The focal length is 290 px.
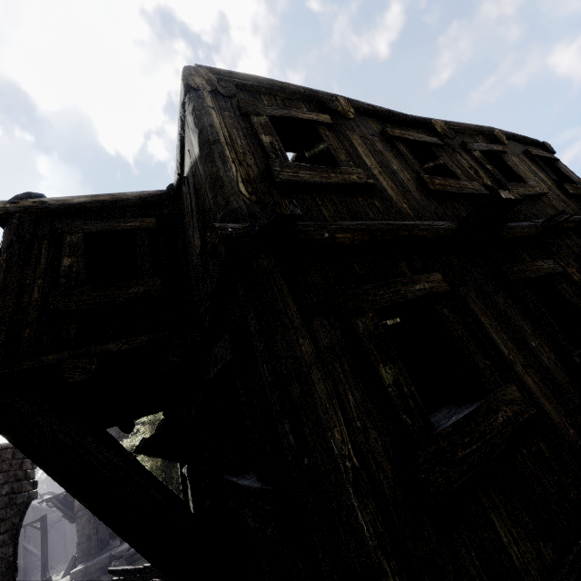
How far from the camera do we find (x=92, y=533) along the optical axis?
21.6 meters

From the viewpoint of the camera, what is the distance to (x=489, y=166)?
5.33 metres

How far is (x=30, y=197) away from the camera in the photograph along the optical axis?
14.9 ft

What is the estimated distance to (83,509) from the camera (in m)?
22.2

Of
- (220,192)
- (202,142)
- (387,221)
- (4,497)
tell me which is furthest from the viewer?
(4,497)

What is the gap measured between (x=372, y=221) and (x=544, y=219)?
11.7 ft

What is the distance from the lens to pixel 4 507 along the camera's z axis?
36.5 ft

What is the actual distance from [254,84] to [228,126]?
116cm

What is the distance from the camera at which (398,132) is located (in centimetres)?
462

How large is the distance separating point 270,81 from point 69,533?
53734 millimetres

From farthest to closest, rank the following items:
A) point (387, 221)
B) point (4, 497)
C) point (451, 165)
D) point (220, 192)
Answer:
point (4, 497), point (451, 165), point (387, 221), point (220, 192)

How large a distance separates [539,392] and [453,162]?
386 cm

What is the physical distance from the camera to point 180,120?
3846mm

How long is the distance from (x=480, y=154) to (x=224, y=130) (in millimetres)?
5036

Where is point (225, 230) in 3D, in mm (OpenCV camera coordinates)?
(-464, -431, 2076)

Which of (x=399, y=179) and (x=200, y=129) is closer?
(x=200, y=129)

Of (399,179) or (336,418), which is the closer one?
(336,418)

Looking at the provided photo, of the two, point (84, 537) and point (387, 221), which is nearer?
point (387, 221)

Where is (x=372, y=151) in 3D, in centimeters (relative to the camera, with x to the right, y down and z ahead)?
(117, -199, 415)

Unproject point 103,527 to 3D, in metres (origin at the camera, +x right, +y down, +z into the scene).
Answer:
(-14.57, 18.54, 22.69)

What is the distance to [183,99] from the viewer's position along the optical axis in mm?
3531

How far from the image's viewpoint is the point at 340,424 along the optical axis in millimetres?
1708

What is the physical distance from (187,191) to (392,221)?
276cm
